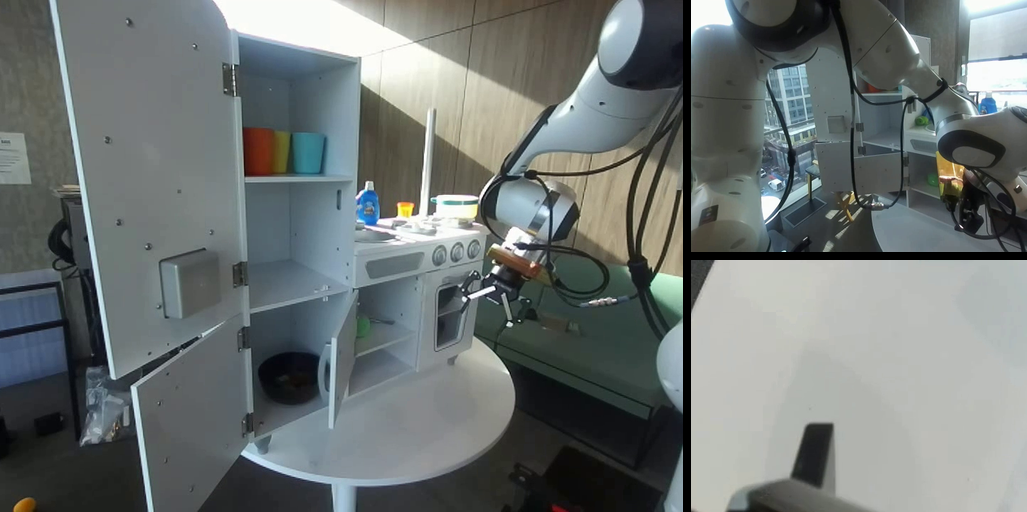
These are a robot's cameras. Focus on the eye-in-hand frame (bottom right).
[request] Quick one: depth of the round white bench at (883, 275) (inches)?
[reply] 16.3 in.
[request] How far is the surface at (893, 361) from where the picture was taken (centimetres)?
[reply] 42.2 cm.
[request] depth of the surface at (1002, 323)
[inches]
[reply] 17.5 in.
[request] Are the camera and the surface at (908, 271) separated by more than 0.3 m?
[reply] Yes.
